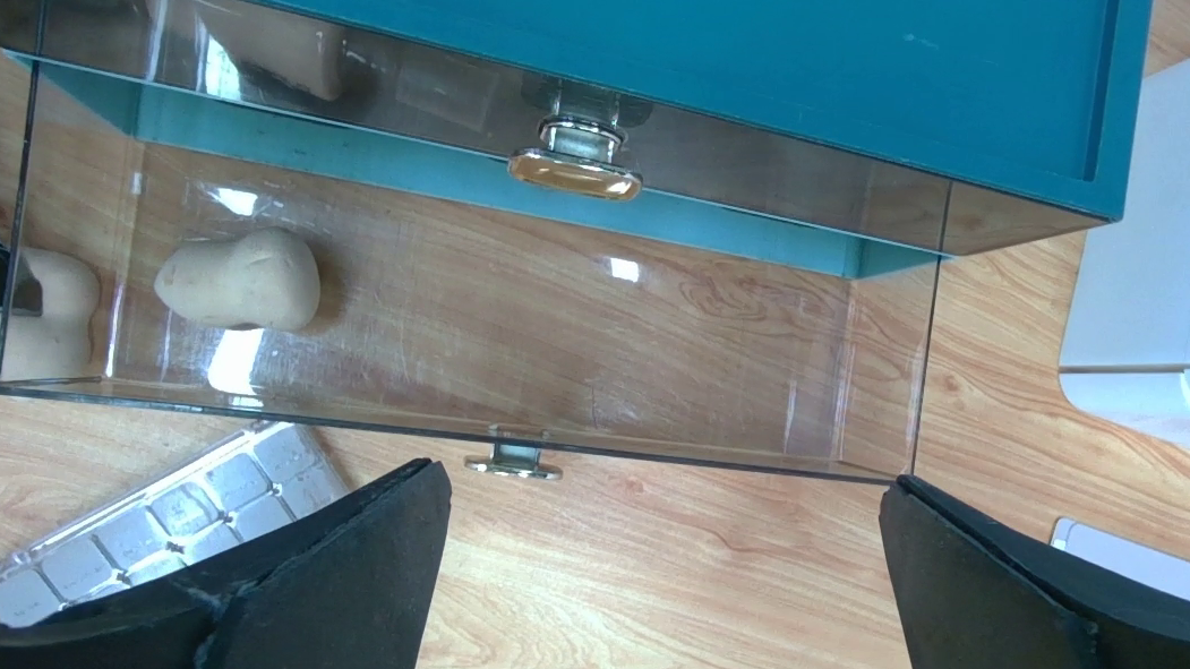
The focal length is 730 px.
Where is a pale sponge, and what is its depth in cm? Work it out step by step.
Location: (238, 284)
Edge pixels: (235, 327), (239, 239)
Span in the image = √((239 - 235)² + (327 - 239)²) = 88 px
Actual span ≈ 3.3 cm
Distance from the camera = focal length × actual span / span in the image = 730 × 3.3 / 88 = 27.4 cm
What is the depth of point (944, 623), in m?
0.12
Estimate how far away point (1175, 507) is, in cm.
44.4
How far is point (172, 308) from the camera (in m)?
0.27
